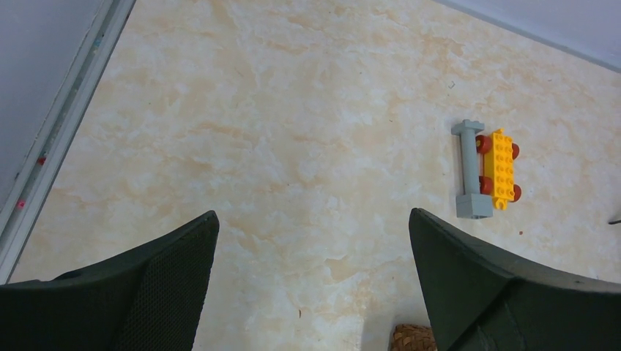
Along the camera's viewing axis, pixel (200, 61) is 40.3 centimeters out.
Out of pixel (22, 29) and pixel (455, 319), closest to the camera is pixel (455, 319).
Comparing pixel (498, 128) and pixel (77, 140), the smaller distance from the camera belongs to pixel (77, 140).
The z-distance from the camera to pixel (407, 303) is 38.9 centimeters.
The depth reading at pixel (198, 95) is 39.1 centimeters.
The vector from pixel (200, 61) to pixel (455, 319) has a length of 40.7 centimeters.
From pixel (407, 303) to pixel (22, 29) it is 51.1 centimeters.
